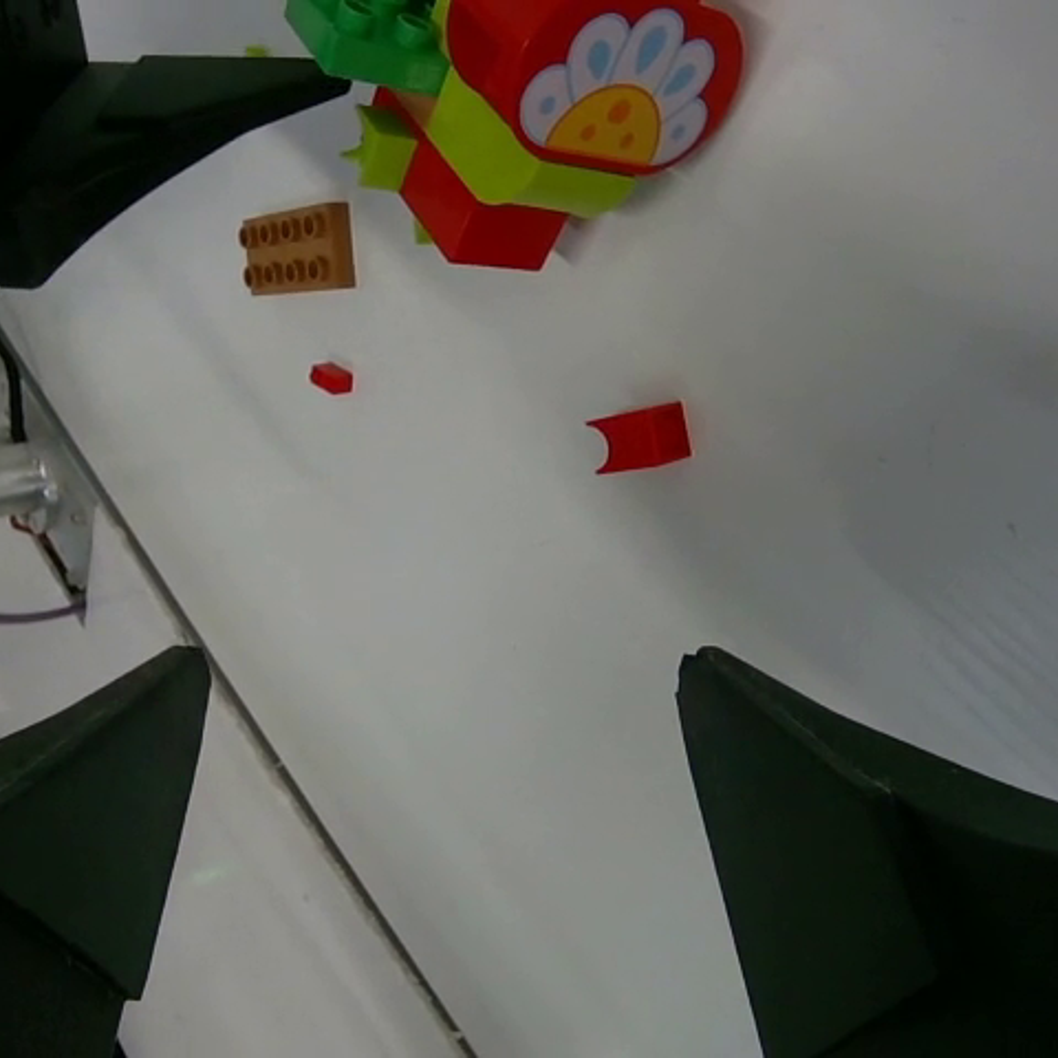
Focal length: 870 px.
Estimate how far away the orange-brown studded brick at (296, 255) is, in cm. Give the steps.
Real span: about 3.1 cm
Edge pixels: (293, 210), (300, 291)
Span in pixels = sqrt((300 - 293)^2 + (291 - 210)^2) = 81 px
Depth = focal length * real span / span in pixels = 870 * 3.1 / 81 = 33.3 cm
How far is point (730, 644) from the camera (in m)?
0.248
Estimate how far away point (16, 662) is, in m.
0.845
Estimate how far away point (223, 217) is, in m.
0.390
